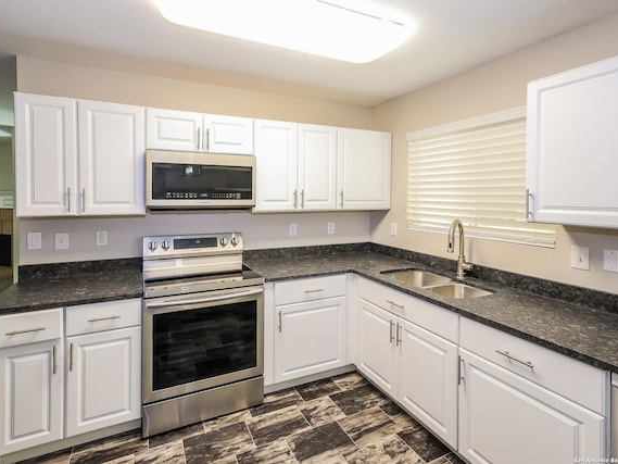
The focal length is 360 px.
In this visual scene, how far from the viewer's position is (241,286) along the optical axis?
240 centimetres

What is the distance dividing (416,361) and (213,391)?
129 cm

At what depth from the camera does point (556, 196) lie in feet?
5.46

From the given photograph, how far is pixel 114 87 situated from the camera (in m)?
2.59

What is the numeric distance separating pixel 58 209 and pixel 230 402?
1616 mm

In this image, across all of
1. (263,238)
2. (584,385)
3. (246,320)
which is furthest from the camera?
(263,238)

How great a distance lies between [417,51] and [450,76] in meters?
0.57

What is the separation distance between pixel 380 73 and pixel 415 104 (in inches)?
22.4

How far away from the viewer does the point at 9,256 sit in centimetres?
729

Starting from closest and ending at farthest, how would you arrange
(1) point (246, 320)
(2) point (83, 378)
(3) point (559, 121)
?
(3) point (559, 121)
(2) point (83, 378)
(1) point (246, 320)

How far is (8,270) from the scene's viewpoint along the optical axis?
6.93 m

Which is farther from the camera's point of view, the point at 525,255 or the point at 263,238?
the point at 263,238

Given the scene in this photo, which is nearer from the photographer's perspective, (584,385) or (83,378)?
(584,385)

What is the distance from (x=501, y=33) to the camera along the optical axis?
1.94 m

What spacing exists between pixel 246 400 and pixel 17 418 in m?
1.22

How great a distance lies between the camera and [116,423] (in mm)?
2151

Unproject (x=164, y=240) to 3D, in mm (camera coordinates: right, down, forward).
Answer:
(-1031, 62, 2639)

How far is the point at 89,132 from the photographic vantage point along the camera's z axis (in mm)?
2262

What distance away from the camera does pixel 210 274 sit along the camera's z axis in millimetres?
2647

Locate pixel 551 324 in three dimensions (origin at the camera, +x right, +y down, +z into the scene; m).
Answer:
(1.08, 0.41, 1.60)

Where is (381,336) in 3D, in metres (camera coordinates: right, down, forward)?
(0.51, 0.72, 2.52)

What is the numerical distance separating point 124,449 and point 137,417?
6.5 inches

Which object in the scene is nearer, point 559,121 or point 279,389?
point 559,121
